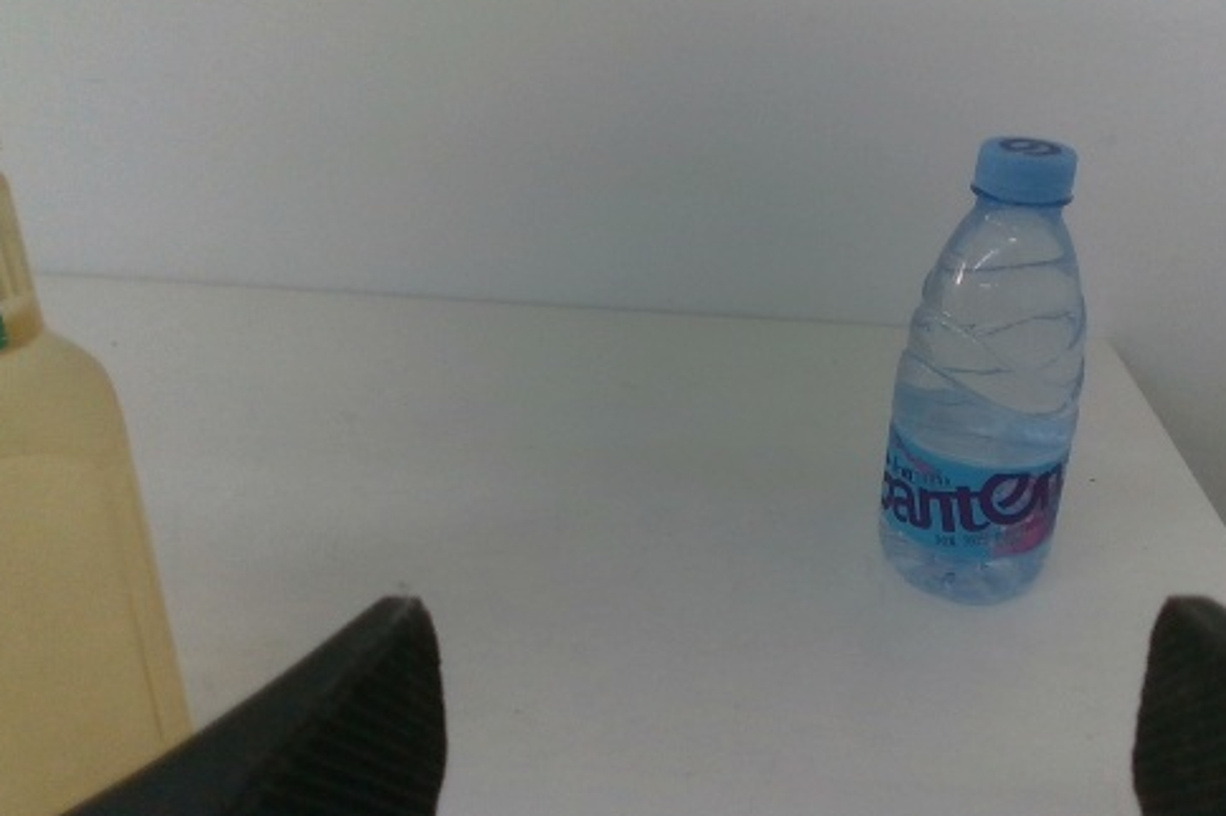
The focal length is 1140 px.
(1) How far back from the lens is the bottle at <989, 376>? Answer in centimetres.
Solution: Roughly 37.1 centimetres.
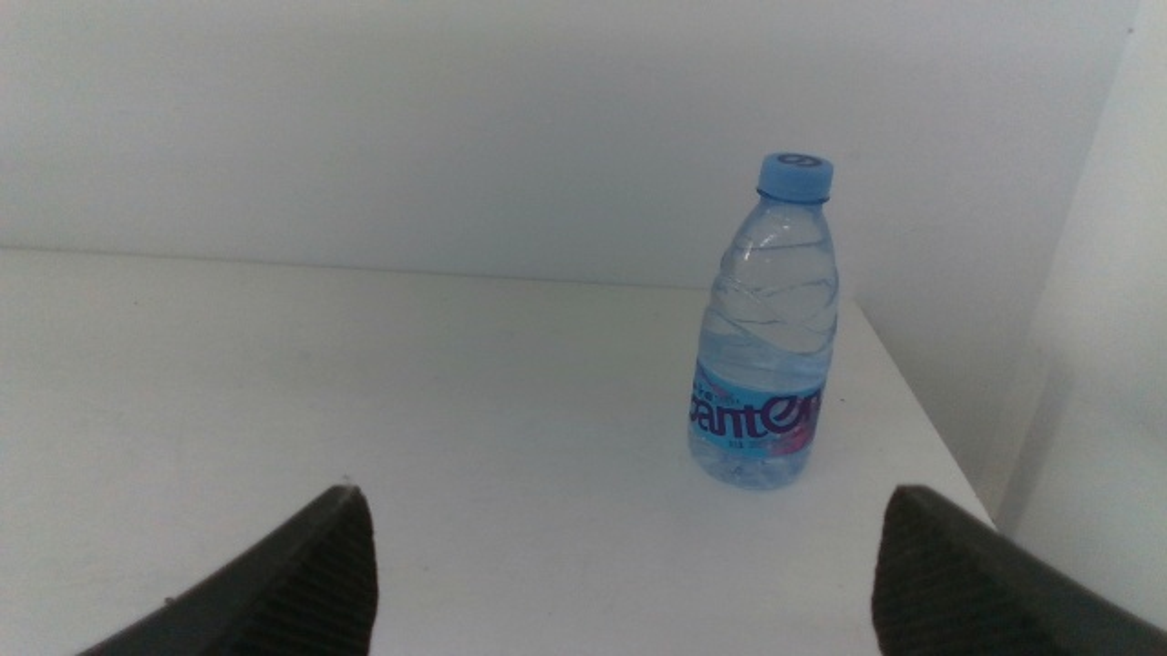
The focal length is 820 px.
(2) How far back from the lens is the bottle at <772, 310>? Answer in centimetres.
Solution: Roughly 36.8 centimetres.
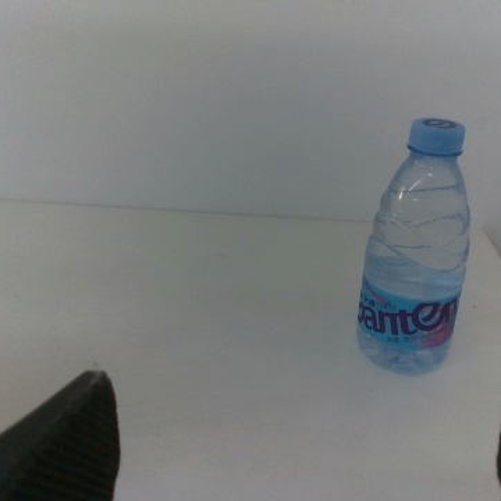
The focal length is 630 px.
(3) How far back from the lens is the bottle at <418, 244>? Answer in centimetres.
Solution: Roughly 36.9 centimetres.
